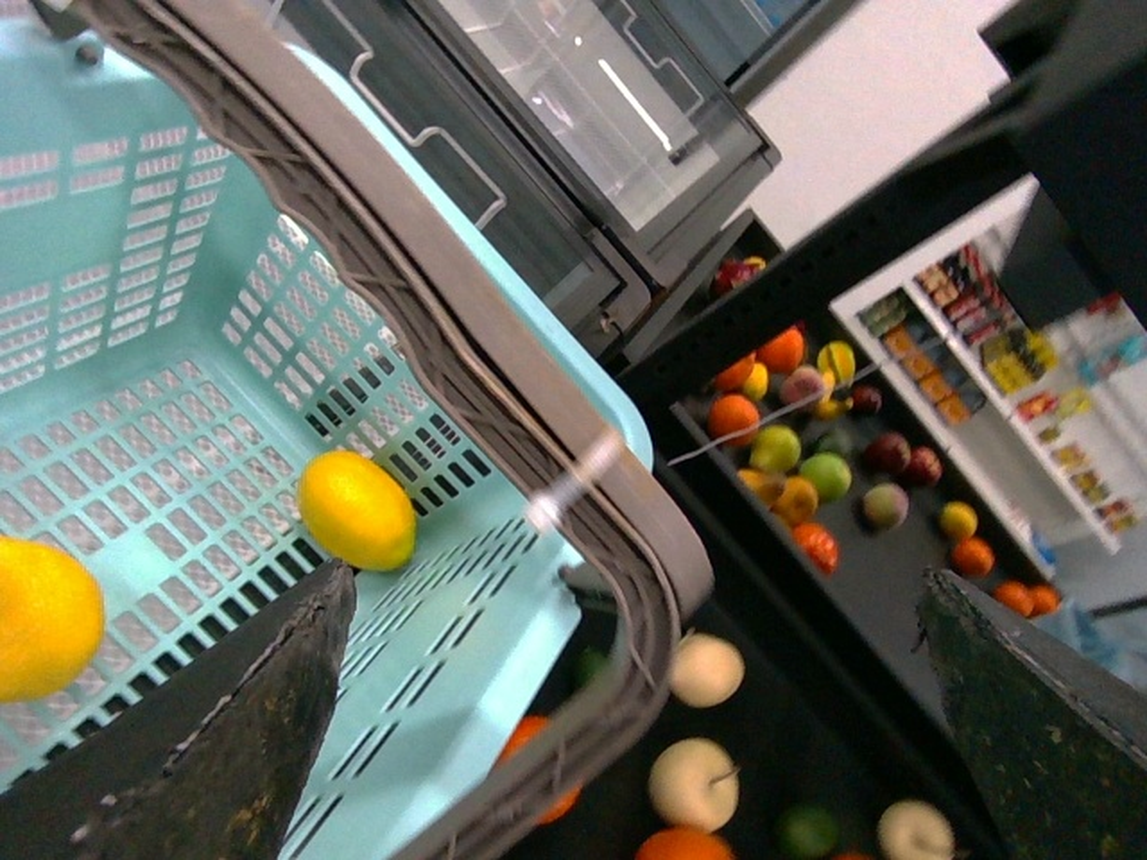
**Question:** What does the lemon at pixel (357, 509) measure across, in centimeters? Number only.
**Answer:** 5.7

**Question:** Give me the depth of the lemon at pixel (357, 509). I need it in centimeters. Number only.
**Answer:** 41.2

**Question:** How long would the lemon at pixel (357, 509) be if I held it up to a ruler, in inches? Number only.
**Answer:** 3.2

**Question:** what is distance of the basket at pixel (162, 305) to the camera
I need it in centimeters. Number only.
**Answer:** 40.9

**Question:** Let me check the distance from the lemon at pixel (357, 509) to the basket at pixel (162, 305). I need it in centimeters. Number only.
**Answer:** 16.3

